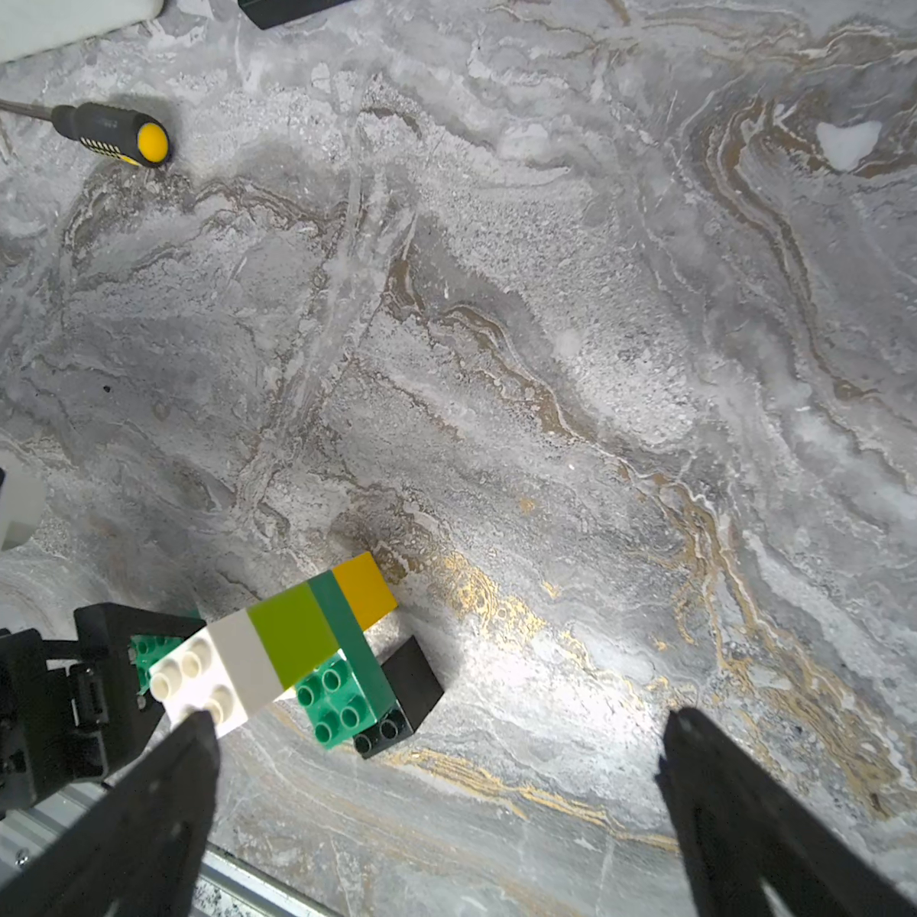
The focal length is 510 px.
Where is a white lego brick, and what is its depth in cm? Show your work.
Pixel: (218, 676)
Edges: (188, 637), (244, 722)
Size in the image = sqrt((244 - 188)^2 + (722 - 637)^2) = 102 px
True size: about 3.2 cm
Depth = focal length * true size / size in the image = 510 * 3.2 / 102 = 16.0 cm
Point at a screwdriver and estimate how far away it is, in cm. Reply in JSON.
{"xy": [127, 135], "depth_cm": 29.2}
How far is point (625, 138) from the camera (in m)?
0.229
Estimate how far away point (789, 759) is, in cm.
21.4
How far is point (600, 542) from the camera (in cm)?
23.7
